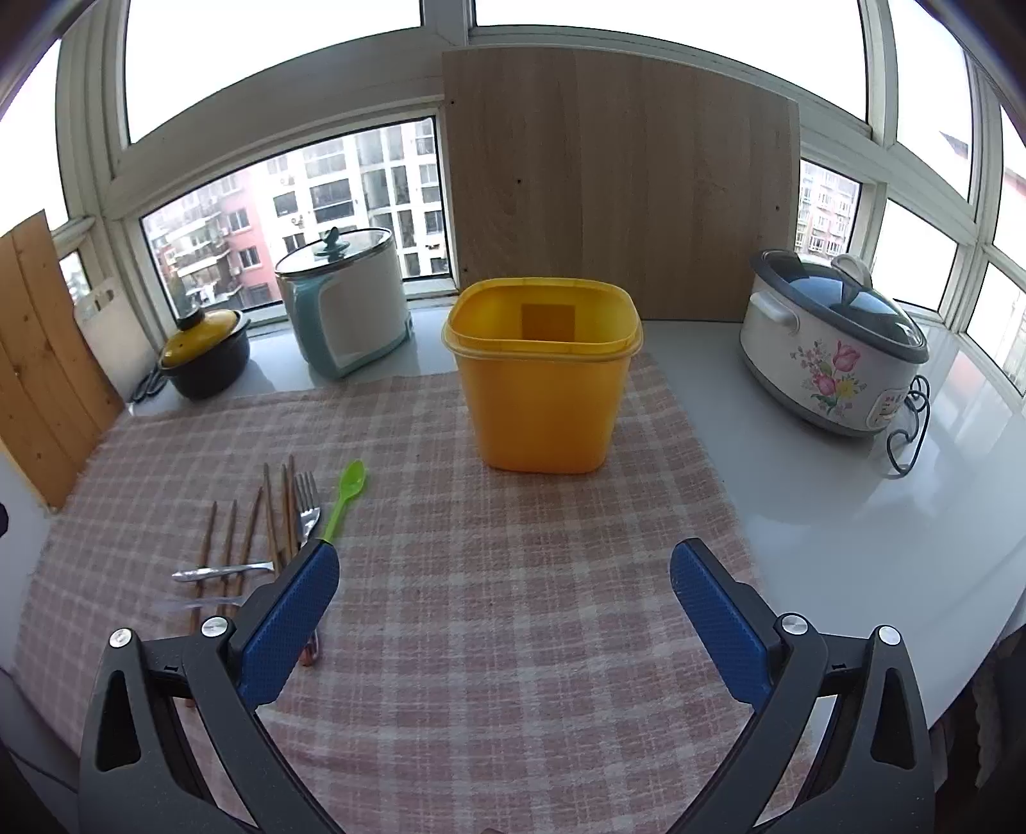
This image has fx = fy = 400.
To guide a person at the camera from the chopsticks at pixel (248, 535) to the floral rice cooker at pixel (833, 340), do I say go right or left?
right
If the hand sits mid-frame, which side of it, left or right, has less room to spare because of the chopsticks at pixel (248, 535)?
left
